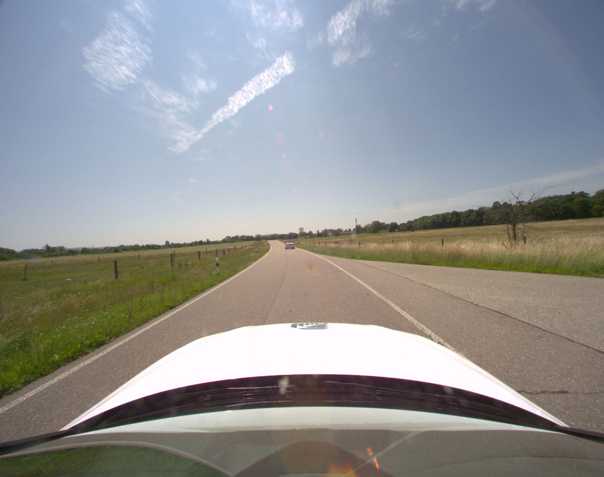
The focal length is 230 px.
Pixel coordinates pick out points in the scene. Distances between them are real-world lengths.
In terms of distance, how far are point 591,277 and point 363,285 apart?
6799 millimetres

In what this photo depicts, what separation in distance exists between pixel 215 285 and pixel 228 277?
1784mm

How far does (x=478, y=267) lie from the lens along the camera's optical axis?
31.9ft

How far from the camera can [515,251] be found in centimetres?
967

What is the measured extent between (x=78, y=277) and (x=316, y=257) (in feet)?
76.9

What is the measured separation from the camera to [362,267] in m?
11.8

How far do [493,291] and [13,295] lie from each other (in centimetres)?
1596

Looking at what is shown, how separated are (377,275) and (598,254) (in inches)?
296

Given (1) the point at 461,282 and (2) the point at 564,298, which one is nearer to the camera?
(2) the point at 564,298

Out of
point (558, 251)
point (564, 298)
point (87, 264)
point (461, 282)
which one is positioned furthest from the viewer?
point (87, 264)

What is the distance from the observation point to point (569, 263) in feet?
26.0

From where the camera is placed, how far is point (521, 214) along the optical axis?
11.4 meters

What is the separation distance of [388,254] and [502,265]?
630 cm

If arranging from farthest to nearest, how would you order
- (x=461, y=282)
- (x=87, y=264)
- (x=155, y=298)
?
(x=87, y=264), (x=461, y=282), (x=155, y=298)

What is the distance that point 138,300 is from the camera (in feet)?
21.1

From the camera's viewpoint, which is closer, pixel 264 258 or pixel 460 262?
pixel 460 262

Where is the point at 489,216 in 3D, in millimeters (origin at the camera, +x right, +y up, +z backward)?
(9460, 1082, -11684)

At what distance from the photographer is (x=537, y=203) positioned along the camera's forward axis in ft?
34.8

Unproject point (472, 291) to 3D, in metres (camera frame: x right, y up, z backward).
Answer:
(4.55, -1.47, -6.18)

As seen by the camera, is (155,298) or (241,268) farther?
(241,268)

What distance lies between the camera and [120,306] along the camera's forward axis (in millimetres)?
6244

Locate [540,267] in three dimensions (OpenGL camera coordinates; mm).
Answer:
(8763, -1098, -8449)

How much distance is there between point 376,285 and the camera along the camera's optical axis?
719 centimetres
